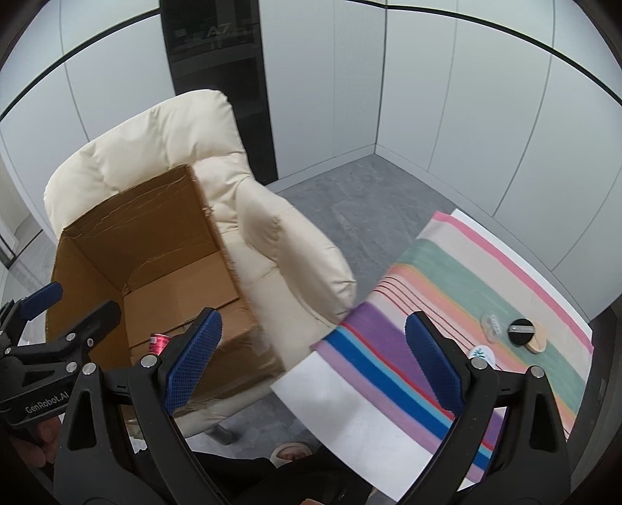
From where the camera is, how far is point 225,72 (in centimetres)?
69.7

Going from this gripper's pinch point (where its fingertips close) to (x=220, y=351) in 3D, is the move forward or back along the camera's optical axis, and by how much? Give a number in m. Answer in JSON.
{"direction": "forward", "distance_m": 0.037}

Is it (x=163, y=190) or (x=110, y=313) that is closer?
(x=110, y=313)

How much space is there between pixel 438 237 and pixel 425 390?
302 mm

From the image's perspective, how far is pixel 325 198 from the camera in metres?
1.23

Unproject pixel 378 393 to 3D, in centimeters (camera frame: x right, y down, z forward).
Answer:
(9.1, 20.1, 27.0)

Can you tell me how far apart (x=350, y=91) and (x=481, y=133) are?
71.6 cm

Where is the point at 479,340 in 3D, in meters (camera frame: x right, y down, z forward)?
(0.275, 0.157, 0.300)

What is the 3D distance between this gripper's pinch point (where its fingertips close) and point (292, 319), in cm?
28.8

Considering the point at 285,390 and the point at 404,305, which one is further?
the point at 404,305

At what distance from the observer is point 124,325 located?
0.35m

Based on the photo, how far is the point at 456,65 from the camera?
0.73 meters

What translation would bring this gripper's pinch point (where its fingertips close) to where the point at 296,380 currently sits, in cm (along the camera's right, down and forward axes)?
(-2.1, 14.8, 16.0)

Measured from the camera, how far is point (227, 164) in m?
0.47

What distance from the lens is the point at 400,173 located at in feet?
4.53

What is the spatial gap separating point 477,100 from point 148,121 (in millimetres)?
1256

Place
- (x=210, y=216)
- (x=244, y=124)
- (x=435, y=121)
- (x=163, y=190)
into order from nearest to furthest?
1. (x=210, y=216)
2. (x=163, y=190)
3. (x=244, y=124)
4. (x=435, y=121)

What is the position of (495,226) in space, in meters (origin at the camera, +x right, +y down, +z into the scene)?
(0.984, -0.099, 1.003)

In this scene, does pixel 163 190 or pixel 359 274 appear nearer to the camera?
pixel 163 190

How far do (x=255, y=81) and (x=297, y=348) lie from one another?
37.87 inches

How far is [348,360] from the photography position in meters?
0.30

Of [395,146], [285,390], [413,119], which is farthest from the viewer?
[395,146]

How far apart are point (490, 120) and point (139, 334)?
1.44m

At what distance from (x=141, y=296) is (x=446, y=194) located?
1453 millimetres

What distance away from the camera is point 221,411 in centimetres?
30.4

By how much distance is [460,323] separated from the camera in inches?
12.73

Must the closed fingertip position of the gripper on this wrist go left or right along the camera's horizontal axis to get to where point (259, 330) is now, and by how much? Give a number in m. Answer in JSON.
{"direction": "left", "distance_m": 0.042}
